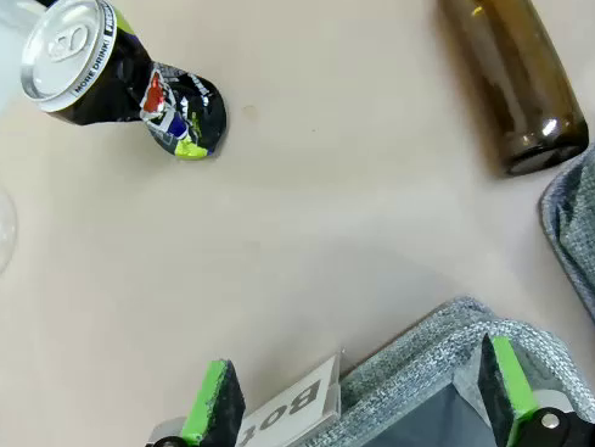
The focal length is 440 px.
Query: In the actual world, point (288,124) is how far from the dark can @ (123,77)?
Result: 0.115 m.
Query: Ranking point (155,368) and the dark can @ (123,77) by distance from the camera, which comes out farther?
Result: Point (155,368).
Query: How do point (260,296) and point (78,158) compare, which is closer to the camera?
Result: Point (260,296).
